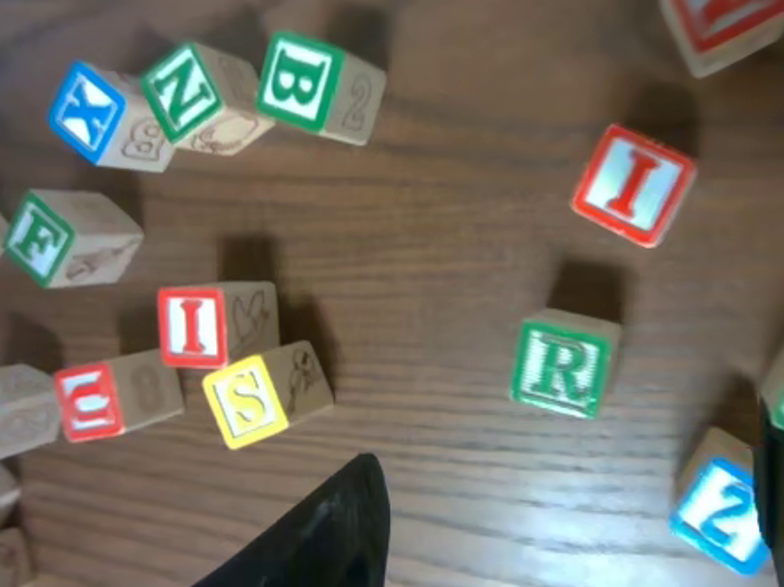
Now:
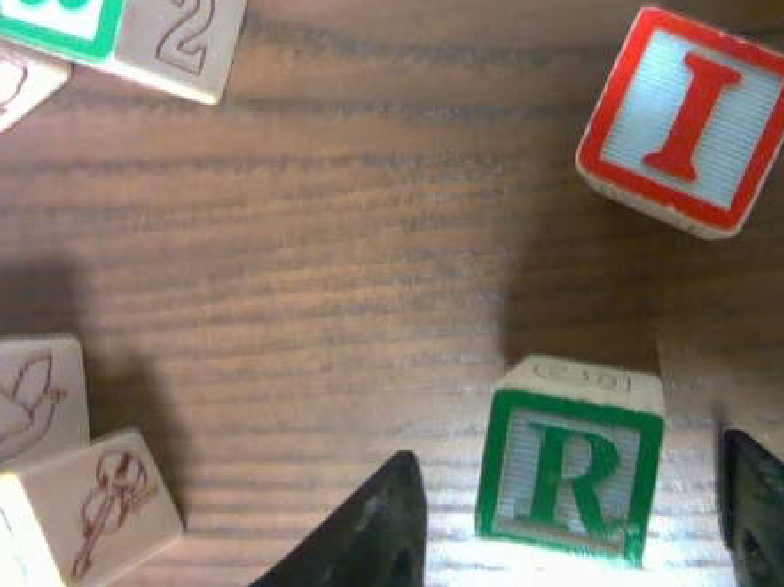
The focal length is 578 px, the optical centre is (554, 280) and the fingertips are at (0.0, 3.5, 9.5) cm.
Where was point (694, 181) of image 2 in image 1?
[632, 217]
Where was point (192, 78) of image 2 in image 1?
[355, 134]
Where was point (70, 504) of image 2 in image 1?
[284, 375]
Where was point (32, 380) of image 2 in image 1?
[256, 305]
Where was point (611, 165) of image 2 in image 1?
[589, 206]
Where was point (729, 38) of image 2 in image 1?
[652, 144]
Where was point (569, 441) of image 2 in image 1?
[561, 350]
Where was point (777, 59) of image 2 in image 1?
[678, 157]
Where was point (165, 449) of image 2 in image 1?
[324, 353]
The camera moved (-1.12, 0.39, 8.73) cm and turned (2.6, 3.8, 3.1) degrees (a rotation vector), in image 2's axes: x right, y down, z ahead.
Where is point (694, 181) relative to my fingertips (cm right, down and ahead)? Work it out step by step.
In image 1: (632, 217)
Lens distortion: small
Without the rotation = (632, 217) rotated by (-2.6, -3.8, -3.1) degrees = (590, 241)
Parallax in x = 590 - 694 = -104 px
Pixels from centre = 590 - 554 = 36 px
Depth = (focal length × move right - pixels from centre × move ahead) / parallax = (578 × (-1.12) - 36 × 8.73) / (-104) = (-647.36 - 314.28) / (-104) = -961.64 / (-104) = 9.2 cm
Right of the camera = (x - centre x) × depth / focal length = (694 - 554) × 9.2 / 578 = 2.2 cm
Down from the camera = (y - centre y) × depth / focal length = (181 - 280) × 9.2 / 578 = -1.6 cm
Offset = (right, down, depth) - fingertips = (2.2, -1.6, 9.2) - (0.0, 3.5, 9.5) = (2.2, -5.1, -0.3) cm
Is that point where the fingertips would close? no
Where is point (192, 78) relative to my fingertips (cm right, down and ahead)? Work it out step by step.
In image 1: (355, 134)
Lens distortion: small
Without the rotation = (355, 134) rotated by (-2.6, -3.8, -3.1) degrees = (306, 170)
Parallax in x = 306 - 192 = 114 px
Pixels from centre = 306 - 554 = -248 px
Depth = (focal length × move right - pixels from centre × move ahead) / parallax = (578 × (-1.12) - (-248) × 8.73) / 114 = (-647.36 - (-2165.04)) / 114 = 1517.68 / 114 = 13.3 cm
Right of the camera ≈ -8.5 cm
Down from the camera ≈ -4.7 cm
Offset = (right, down, depth) - fingertips = (-8.5, -4.7, 13.3) - (0.0, 3.5, 9.5) = (-8.5, -8.2, 3.8) cm
Is that point where the fingertips would close? no
